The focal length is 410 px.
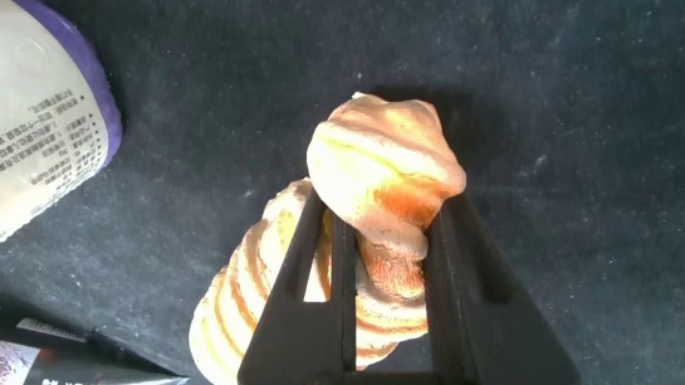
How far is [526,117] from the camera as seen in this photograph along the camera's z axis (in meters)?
0.104

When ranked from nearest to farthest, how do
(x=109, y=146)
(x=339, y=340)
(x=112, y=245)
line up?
(x=339, y=340)
(x=109, y=146)
(x=112, y=245)

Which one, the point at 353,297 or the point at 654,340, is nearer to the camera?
the point at 353,297

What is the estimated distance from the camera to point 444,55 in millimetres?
100

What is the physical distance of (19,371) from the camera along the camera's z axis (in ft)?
0.734

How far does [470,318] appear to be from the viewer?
0.071 metres

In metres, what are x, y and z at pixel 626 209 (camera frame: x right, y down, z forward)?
(0.081, 0.005, 0.113)

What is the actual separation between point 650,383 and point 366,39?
6.65 inches

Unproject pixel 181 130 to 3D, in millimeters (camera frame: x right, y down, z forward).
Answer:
(-52, -20, 134)

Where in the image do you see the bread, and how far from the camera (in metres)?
(381, 164), 0.092 metres

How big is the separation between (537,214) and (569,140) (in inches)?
1.02

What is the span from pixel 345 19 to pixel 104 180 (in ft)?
0.377

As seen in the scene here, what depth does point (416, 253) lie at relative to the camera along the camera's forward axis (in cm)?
9.7

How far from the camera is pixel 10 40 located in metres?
0.108

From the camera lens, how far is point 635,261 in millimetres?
122

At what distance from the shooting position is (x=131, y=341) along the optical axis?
238 millimetres

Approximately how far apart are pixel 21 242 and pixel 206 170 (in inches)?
4.98

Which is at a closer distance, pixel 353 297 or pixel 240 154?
pixel 353 297
